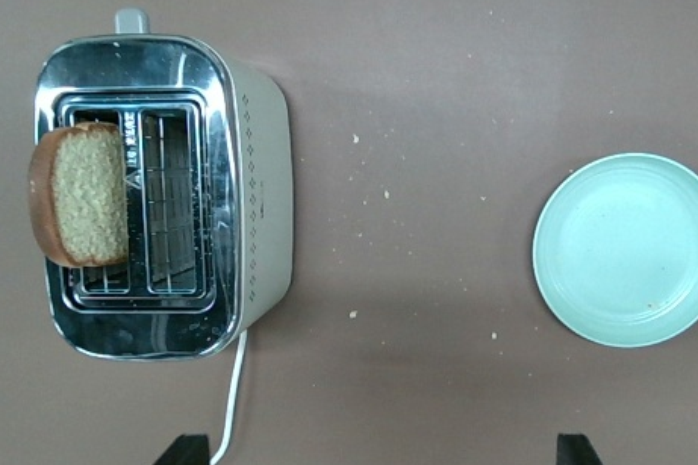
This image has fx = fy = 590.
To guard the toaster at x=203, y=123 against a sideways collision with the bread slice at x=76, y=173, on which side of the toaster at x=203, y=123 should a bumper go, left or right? Left
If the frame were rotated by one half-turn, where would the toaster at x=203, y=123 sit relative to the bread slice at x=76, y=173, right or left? Left
